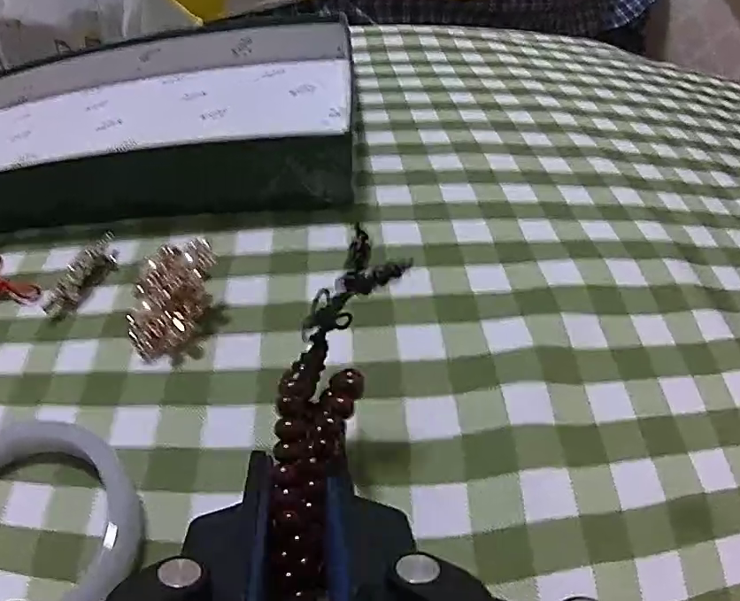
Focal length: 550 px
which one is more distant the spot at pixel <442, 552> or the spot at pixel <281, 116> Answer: the spot at pixel <281, 116>
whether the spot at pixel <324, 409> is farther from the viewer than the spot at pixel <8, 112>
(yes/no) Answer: no
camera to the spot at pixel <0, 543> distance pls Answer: 0.114 meters
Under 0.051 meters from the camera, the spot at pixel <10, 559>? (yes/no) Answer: no
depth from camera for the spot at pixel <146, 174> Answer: 0.210 meters
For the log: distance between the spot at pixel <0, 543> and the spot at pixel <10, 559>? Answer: 0.007 meters
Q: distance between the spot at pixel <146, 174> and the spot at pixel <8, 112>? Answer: 0.271 meters
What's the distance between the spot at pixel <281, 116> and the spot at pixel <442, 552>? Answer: 0.254 meters
